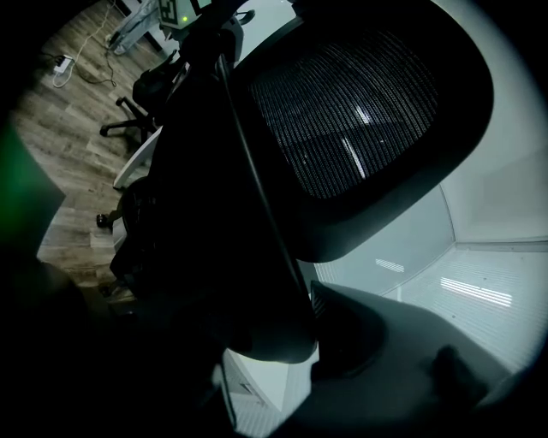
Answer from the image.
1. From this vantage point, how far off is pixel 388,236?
74.0 centimeters
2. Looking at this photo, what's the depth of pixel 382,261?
72.7 centimeters
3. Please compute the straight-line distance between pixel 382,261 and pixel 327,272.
40.8 centimeters
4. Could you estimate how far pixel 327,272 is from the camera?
78.1 centimeters
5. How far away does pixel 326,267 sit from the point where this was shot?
78.6 centimeters
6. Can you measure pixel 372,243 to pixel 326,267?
35.7 centimeters
